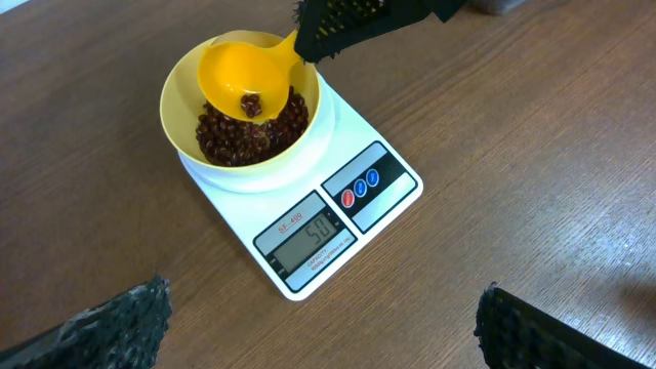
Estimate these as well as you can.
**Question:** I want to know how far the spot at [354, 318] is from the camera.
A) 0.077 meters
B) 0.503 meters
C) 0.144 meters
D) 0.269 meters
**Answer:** D

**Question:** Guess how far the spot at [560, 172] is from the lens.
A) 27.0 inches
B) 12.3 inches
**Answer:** B

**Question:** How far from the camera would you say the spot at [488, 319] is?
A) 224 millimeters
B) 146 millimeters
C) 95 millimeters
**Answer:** C

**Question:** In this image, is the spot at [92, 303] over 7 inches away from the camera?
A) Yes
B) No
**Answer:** A

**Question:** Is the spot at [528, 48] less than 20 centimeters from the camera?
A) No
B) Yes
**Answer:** A

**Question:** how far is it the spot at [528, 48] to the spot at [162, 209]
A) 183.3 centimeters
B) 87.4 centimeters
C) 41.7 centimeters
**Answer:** C

